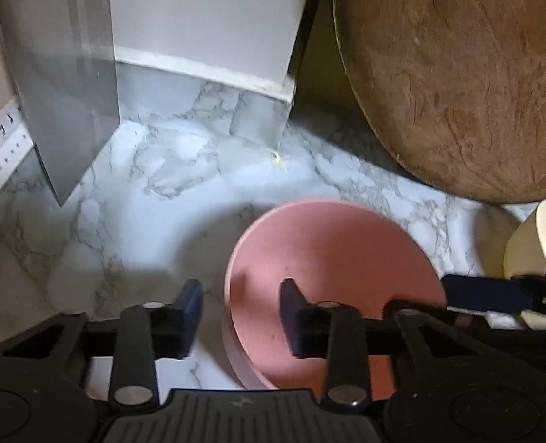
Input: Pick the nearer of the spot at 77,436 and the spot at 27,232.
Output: The spot at 77,436
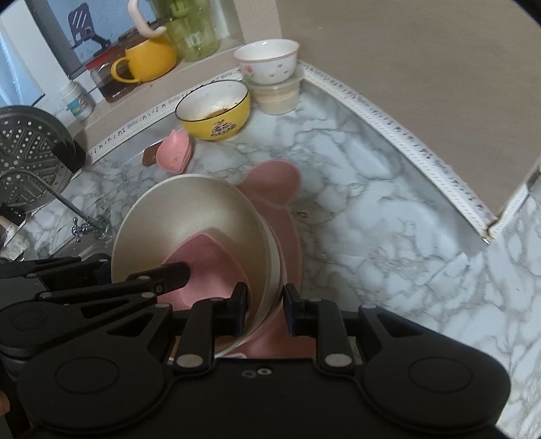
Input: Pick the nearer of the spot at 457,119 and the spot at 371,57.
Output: The spot at 457,119
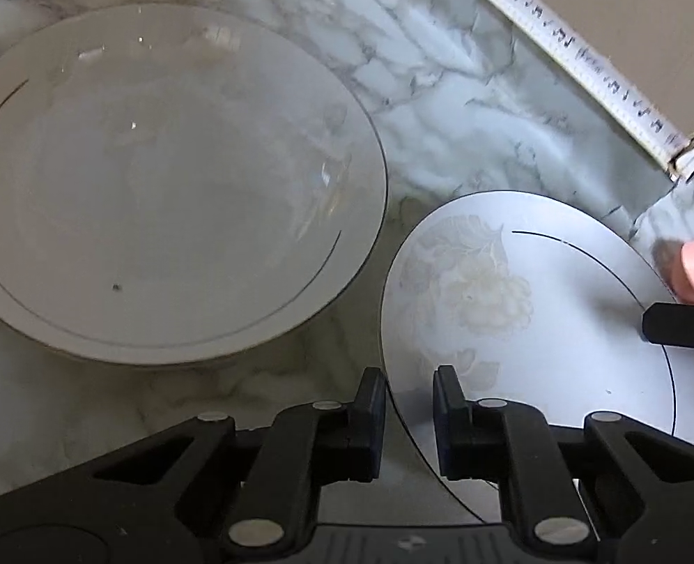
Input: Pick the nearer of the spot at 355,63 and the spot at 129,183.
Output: The spot at 129,183
